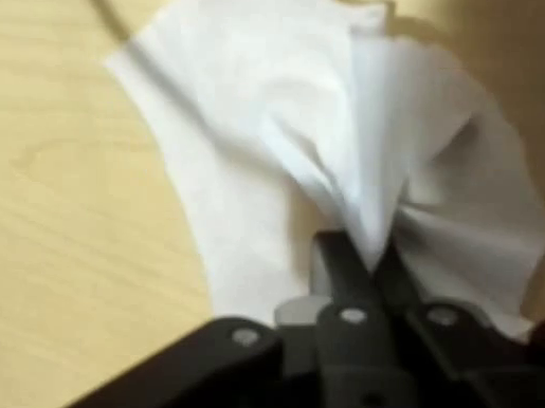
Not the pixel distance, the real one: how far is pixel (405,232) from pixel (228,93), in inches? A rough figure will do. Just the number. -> 2
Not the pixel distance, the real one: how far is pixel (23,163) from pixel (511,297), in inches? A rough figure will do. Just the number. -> 6
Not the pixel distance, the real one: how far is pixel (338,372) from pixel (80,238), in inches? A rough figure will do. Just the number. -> 6
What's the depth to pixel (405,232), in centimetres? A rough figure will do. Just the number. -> 16
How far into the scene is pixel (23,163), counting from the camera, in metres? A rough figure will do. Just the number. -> 0.24
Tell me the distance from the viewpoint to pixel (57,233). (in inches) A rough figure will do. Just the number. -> 10
